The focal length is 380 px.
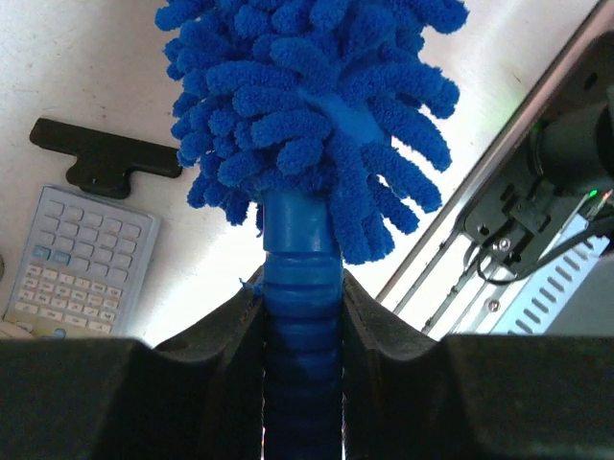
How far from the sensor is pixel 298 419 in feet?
0.36

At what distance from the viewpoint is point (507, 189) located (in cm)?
29.2

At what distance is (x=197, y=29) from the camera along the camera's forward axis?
10.6 cm

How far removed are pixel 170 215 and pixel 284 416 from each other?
199 mm

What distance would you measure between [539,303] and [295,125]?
0.30 metres

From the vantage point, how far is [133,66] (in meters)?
0.27

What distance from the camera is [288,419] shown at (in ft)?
0.36

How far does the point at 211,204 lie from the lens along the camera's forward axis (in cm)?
11.9

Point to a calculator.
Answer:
(78, 260)

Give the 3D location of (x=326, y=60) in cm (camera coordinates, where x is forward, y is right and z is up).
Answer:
(9.8, 0.5, 4.4)

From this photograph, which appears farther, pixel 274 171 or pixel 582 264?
pixel 582 264

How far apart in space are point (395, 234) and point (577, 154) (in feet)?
0.44

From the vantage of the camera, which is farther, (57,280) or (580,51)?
(580,51)

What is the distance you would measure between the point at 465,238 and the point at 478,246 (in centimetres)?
1.3

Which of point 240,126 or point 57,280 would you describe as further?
point 57,280

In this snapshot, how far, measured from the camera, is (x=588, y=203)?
30.8 cm

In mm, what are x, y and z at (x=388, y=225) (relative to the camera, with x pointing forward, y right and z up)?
(292, 62, 3)

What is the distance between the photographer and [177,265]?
276 mm
